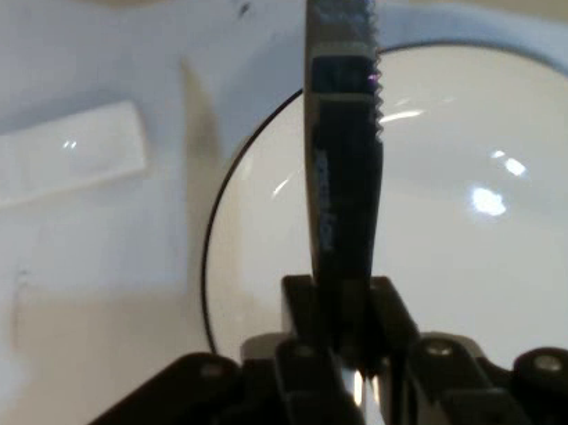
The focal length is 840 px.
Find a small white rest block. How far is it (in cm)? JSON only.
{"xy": [86, 148], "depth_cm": 35.7}
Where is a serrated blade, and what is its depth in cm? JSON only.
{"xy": [342, 144], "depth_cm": 15.8}
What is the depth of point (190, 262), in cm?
36.3
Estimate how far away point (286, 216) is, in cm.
34.8
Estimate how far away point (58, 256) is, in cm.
37.2
